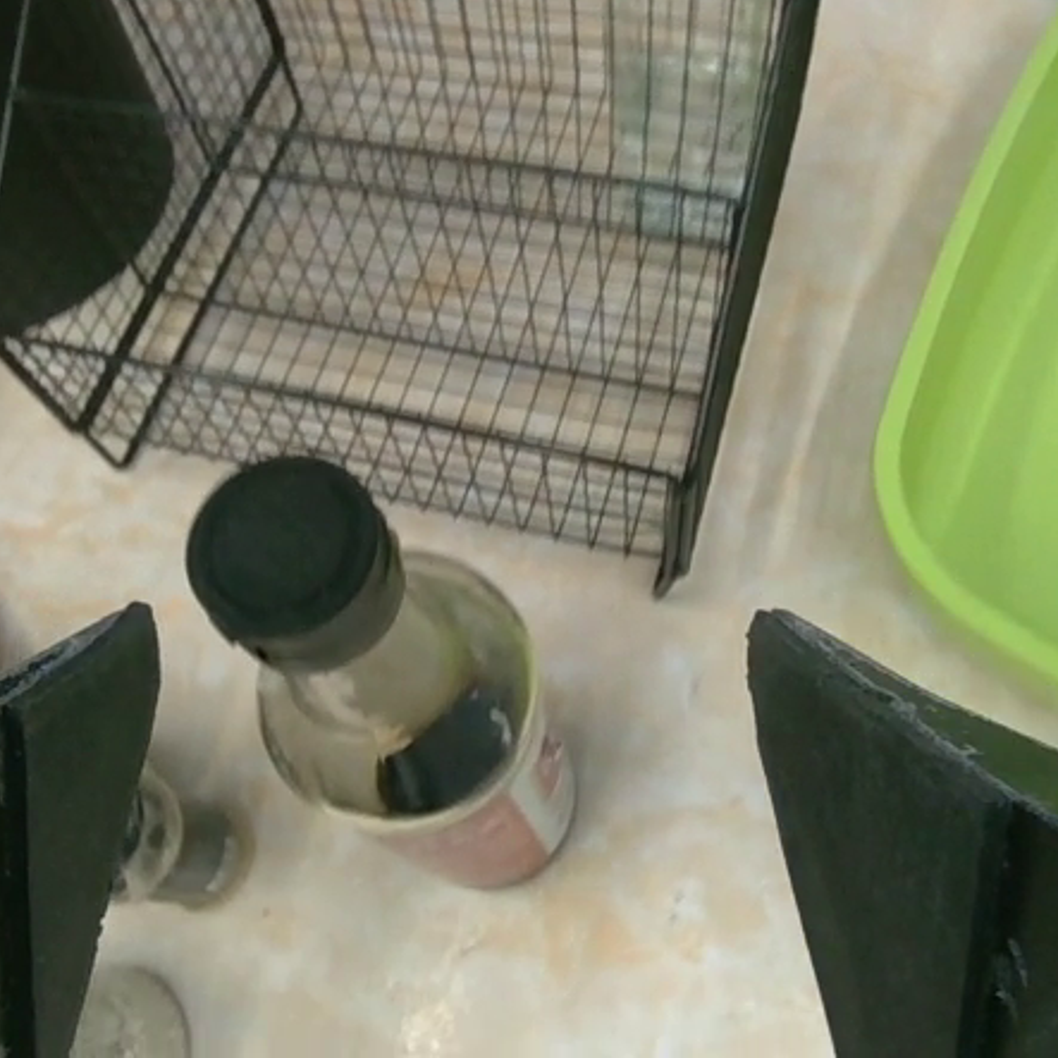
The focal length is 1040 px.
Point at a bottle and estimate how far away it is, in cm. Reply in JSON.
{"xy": [404, 724], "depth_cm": 20.3}
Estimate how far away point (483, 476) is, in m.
0.441
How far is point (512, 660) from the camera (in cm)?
22.7
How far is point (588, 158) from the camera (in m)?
0.507
